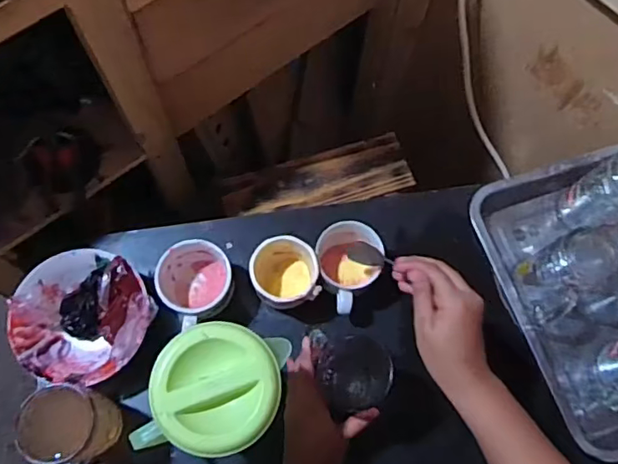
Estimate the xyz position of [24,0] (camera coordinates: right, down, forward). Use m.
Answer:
(-0.253, -0.205, 0.492)

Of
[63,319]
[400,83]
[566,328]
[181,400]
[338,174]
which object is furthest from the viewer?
[400,83]

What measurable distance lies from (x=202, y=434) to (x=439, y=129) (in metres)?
0.710

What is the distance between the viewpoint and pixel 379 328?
682mm

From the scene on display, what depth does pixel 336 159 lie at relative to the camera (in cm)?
87.9

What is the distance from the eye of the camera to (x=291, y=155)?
103.0 cm

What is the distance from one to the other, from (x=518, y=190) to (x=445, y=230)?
113mm

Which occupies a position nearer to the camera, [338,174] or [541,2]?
[541,2]

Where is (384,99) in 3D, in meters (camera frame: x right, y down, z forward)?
(0.143, -0.252, 1.056)

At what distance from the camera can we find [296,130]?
1.019 meters

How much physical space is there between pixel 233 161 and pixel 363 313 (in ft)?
1.451

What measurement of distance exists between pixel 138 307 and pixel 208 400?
7.31 inches

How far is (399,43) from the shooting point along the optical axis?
37.94 inches

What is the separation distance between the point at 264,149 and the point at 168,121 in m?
0.280

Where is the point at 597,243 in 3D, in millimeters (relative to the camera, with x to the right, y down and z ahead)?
(305, 12, 588)

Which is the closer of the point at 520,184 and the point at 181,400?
the point at 181,400

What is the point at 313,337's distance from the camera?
0.590 m

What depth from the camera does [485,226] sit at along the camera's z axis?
0.703m

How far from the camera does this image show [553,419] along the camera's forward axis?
0.643 metres

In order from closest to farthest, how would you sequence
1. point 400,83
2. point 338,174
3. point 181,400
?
point 181,400 → point 338,174 → point 400,83

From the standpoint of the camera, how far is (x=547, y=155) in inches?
34.20

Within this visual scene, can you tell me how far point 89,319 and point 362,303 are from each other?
1.085 ft
